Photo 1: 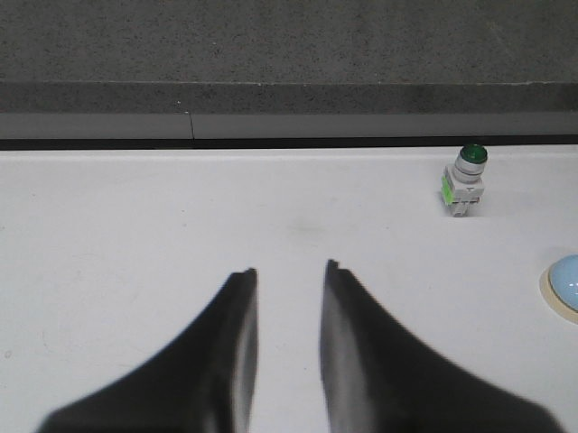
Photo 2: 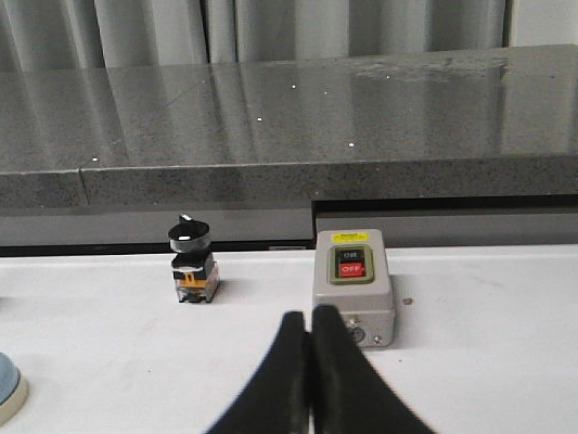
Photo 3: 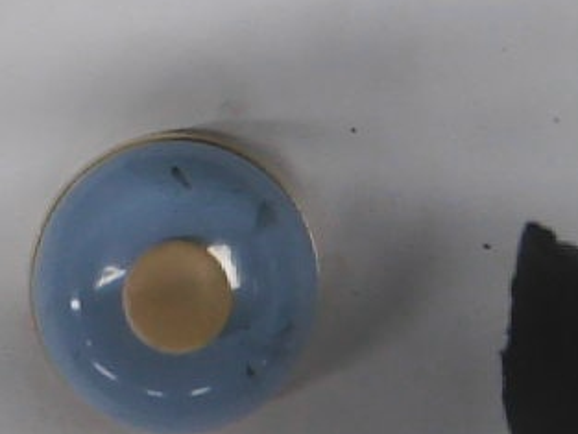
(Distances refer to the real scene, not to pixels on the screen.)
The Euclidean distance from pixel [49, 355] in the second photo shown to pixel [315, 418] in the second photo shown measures 38.4 cm.
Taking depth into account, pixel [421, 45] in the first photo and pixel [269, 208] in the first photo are 26.6 cm apart.
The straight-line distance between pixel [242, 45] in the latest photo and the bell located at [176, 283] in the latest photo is 7.0 cm.
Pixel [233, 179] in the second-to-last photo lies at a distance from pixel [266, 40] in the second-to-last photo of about 66.8 cm.
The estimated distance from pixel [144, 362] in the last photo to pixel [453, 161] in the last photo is 9.0 cm.
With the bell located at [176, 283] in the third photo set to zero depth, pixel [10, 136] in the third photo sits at 3.6 cm.
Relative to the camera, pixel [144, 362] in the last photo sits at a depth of 18.2 cm.
